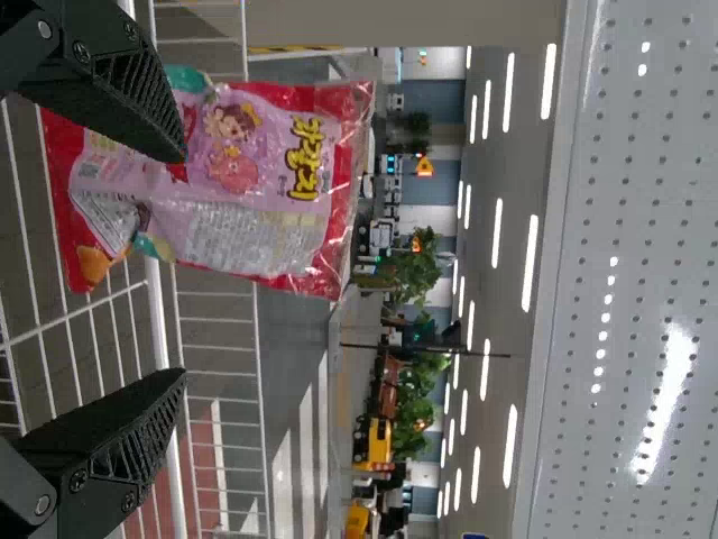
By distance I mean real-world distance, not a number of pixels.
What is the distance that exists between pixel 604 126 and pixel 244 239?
0.927ft

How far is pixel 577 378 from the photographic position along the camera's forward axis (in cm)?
38.0

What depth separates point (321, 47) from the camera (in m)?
2.006

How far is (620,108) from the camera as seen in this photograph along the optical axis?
32.8 centimetres

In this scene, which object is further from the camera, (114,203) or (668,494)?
(668,494)

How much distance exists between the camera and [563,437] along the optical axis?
1.291 ft

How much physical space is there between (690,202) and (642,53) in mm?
120

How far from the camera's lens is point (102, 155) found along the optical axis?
282 mm

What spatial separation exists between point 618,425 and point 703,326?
11.0 cm

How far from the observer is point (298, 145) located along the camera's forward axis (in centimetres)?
31.3

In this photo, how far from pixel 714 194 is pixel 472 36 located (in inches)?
66.90

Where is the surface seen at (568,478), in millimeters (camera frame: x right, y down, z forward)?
(194, 197, 403)

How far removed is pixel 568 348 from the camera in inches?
14.74

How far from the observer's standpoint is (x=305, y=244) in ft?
1.123

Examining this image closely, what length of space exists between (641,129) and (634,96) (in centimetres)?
2.5

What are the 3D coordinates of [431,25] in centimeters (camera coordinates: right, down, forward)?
(27.5, -90.3, 164.8)

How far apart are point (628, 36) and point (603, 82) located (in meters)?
0.034

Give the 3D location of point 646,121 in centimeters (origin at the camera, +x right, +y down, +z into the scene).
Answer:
(21.7, -10.8, 32.8)

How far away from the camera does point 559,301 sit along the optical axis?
36.6 centimetres
